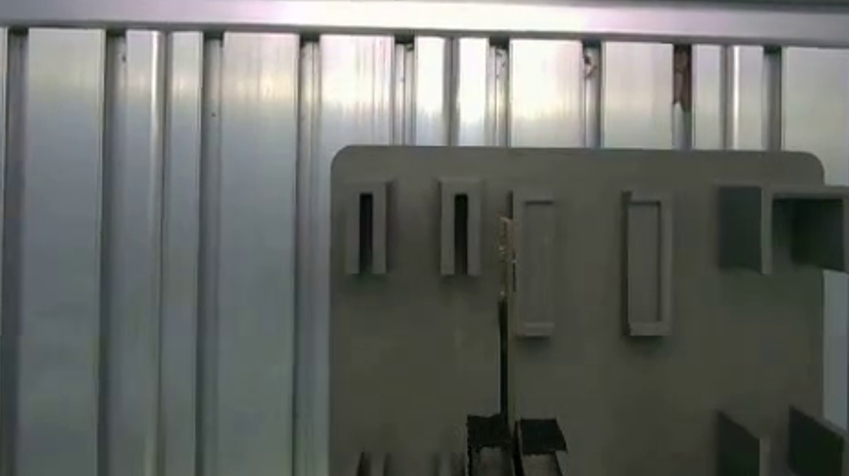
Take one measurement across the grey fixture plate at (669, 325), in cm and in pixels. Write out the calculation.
True span: about 20.7 cm
Edge pixels: (330, 329), (821, 340)
Span in the image = sqrt((821 - 330)^2 + (340 - 329)^2) = 491 px
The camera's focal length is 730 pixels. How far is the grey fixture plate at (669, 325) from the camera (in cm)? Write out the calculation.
Distance from the camera = focal length * true span / span in the image = 730 * 20.7 / 491 = 30.8 cm
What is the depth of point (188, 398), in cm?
29.8
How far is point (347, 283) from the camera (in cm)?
29.6
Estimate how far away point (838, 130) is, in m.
0.314
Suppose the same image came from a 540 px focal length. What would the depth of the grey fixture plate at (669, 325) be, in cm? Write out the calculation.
Distance from the camera = focal length * true span / span in the image = 540 * 20.7 / 491 = 22.8 cm
